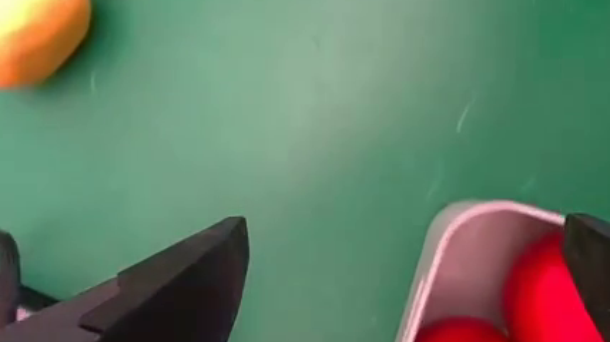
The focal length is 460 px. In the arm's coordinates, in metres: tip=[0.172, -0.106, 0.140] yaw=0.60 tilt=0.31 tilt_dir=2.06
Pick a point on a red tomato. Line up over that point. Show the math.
Red tomato: at (553, 332)
Going straight down, the gripper lands at: (370, 184)
Offset right in the picture ≈ 0.079 m
Offset up in the picture ≈ -0.062 m
Picture right, in the arm's axes = (cos(yaw), sin(yaw)) = (cos(0.60), sin(0.60)) = (0.825, 0.565)
Picture up, in the arm's axes = (-sin(yaw), cos(yaw)) = (-0.565, 0.825)
Move = offset right × picture right + offset up × picture up = 0.079 × (0.825, 0.565) + (-0.062) × (-0.565, 0.825) = (0.100, -0.007) m
Goal = tip + move = (0.172, -0.106) + (0.100, -0.007) = (0.272, -0.113) m
Length of the move = √(0.100² + (-0.007)²) = 0.100 m
Already lined up (within 0.02 m)? 0.100 ≥ 0.02, so no
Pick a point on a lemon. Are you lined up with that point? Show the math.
Lemon: at (12, 4)
Going straight down, the gripper lands at: (370, 184)
Offset right in the picture ≈ -0.171 m
Offset up in the picture ≈ 0.089 m
Picture right, in the arm's axes = (cos(yaw), sin(yaw)) = (cos(0.60), sin(0.60)) = (0.825, 0.565)
Picture up, in the arm's axes = (-sin(yaw), cos(yaw)) = (-0.565, 0.825)
Move = offset right × picture right + offset up × picture up = -0.171 × (0.825, 0.565) + 0.089 × (-0.565, 0.825) = (-0.191, -0.023) m
Goal = tip + move = (0.172, -0.106) + (-0.191, -0.023) = (-0.019, -0.129) m
Length of the move = √((-0.191)² + (-0.023)²) = 0.192 m
Lined up (within 0.02 m)? 0.192 ≥ 0.02, so no
